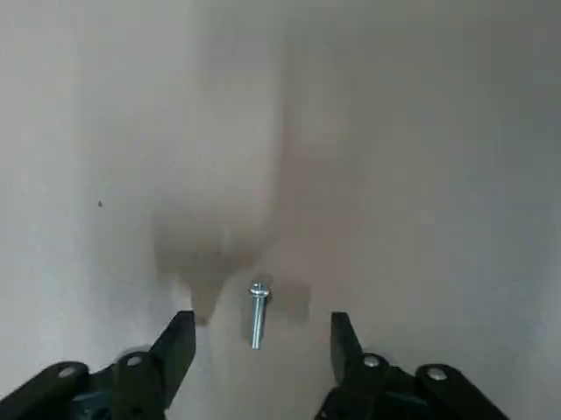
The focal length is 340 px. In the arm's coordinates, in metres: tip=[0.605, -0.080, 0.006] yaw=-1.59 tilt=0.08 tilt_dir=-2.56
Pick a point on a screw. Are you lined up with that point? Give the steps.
Screw: pixel (258, 315)
Going straight down, the gripper lands at: (264, 317)
Gap right in the picture ≈ -0.003 m
Gap up in the picture ≈ 0.001 m
Picture right, in the arm's axes = (cos(yaw), sin(yaw)) = (cos(-1.59), sin(-1.59)) = (-0.019, -1.000)
Picture up, in the arm's axes = (-sin(yaw), cos(yaw)) = (1.000, -0.019)
Move = gap right · picture right + gap up · picture up = -0.003 · (-0.019, -1.000) + 0.001 · (1.000, -0.019) = (0.001, 0.003) m
Goal = tip + move = (0.605, -0.080) + (0.001, 0.003) = (0.606, -0.077) m
Distance to move = √(0.001² + 0.003²) = 0.003 m
Lined up (within 0.02 m)? 0.003 < 0.02, so yes
